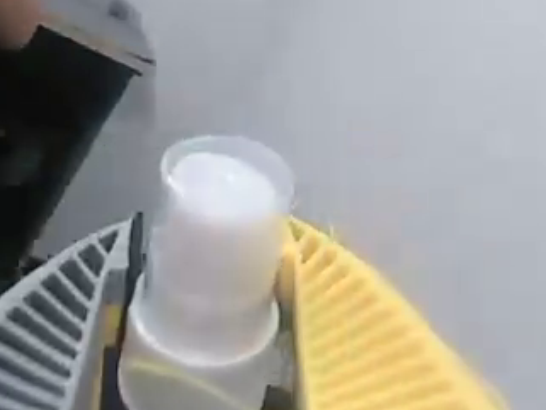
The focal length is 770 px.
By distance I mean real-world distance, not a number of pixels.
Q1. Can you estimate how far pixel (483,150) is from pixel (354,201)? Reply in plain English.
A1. Somewhere around 21.6 centimeters.

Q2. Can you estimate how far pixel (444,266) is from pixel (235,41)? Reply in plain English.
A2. Somewhere around 67.7 centimeters.

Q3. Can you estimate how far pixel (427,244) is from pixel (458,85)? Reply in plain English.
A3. Somewhere around 18.6 centimeters.

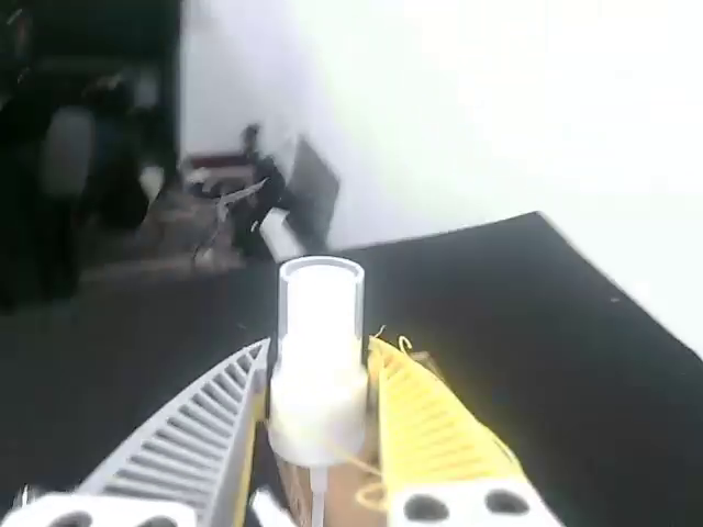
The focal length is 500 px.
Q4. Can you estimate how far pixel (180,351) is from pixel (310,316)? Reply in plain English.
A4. Somewhere around 41.1 centimeters.

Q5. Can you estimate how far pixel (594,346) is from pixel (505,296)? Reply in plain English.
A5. Somewhere around 11.5 centimeters.

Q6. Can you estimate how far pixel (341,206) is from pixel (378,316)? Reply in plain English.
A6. Somewhere around 74.1 centimeters.

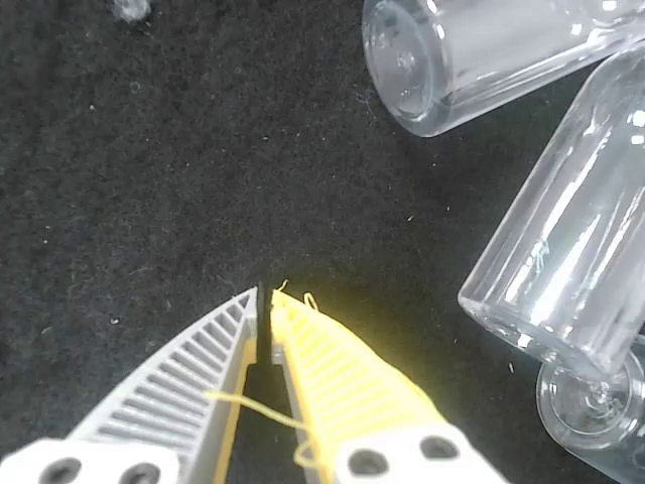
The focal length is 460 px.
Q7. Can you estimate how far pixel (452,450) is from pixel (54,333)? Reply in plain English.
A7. Somewhere around 10.5 centimeters.

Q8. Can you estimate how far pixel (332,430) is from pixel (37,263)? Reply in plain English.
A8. Somewhere around 9.3 centimeters.

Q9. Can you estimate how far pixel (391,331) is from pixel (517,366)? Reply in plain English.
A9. Somewhere around 4.3 centimeters.

